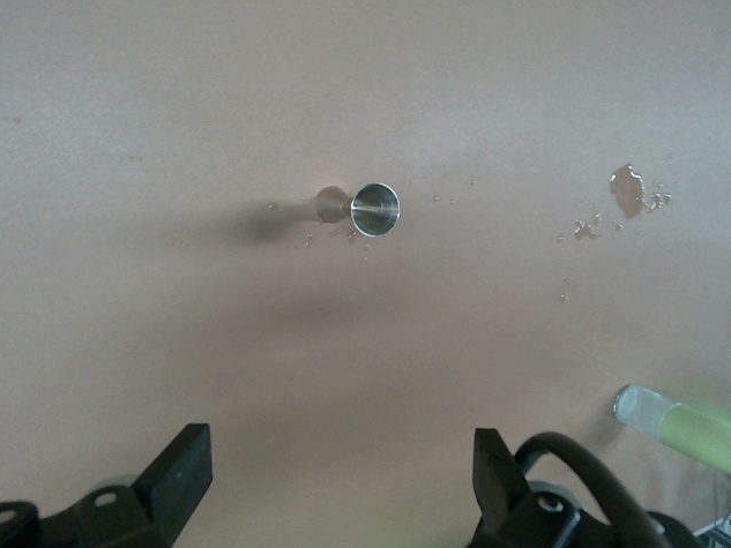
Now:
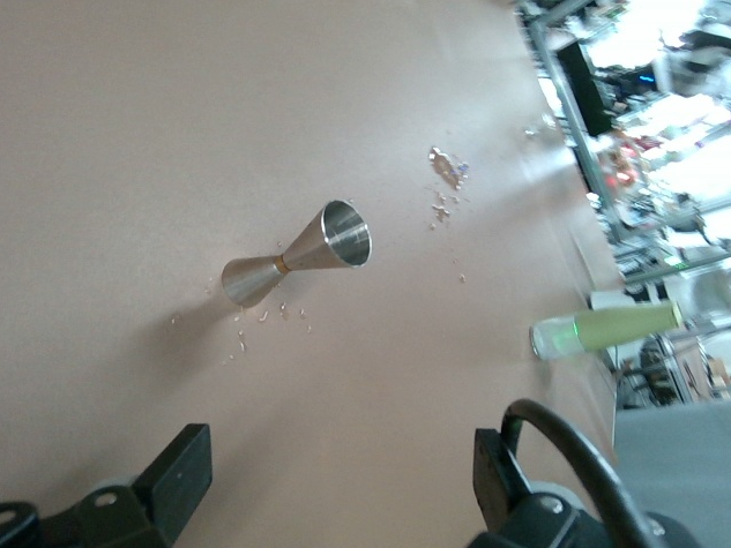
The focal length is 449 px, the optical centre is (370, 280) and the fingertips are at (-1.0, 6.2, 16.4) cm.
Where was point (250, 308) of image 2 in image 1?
[326, 223]
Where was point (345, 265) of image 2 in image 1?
[361, 231]
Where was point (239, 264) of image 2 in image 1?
[330, 191]
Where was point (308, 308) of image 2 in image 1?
[374, 245]
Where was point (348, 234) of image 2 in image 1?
[382, 211]
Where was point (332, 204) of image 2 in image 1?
[376, 187]
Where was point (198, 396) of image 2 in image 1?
[260, 257]
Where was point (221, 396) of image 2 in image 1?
[273, 266]
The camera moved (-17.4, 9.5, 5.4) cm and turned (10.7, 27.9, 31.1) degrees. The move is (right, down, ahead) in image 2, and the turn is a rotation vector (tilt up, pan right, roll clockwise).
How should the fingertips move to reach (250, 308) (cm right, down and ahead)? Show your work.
Same point in image 1: (326, 223)
Lens distortion: small
Corrected for the turn = (326, 223) rotated by (-10.7, -27.9, -31.1) degrees = (80, 406)
Disparity in x = 80 - 250 = -170 px
Pixels from centre = 80 - 370 = -290 px
Depth = (focal length * move right - pixels from centre * move ahead) / disparity = (449 * (-17.4) - (-290) * 5.4) / (-170) = (-7812.6 - (-1566)) / (-170) = -6246.6 / (-170) = 36.7 cm
Right of the camera = (x - centre x) * depth / focal length = (250 - 370) * 36.7 / 449 = -9.8 cm
Down from the camera = (y - centre y) * depth / focal length = (308 - 280) * 36.7 / 449 = 2.3 cm
Offset = (right, down, depth) - fingertips = (-9.8, 2.3, 36.7) - (-1.0, 6.2, 16.4) = (-8.8, -3.9, 20.3) cm
Between the fingers? no
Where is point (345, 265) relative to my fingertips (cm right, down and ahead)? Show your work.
Same point in image 1: (361, 231)
Lens distortion: small
Corrected for the turn = (361, 231) rotated by (-10.7, -27.9, -31.1) degrees = (127, 390)
Disparity in x = 127 - 345 = -218 px
Pixels from centre = 127 - 370 = -243 px
Depth = (focal length * move right - pixels from centre * move ahead) / disparity = (449 * (-17.4) - (-243) * 5.4) / (-218) = (-7812.6 - (-1312.2)) / (-218) = -6500.4 / (-218) = 29.8 cm
Right of the camera = (x - centre x) * depth / focal length = (345 - 370) * 29.8 / 449 = -1.7 cm
Down from the camera = (y - centre y) * depth / focal length = (265 - 280) * 29.8 / 449 = -1.0 cm
Offset = (right, down, depth) - fingertips = (-1.7, -1.0, 29.8) - (-1.0, 6.2, 16.4) = (-0.7, -7.2, 13.4) cm
Between the fingers? no
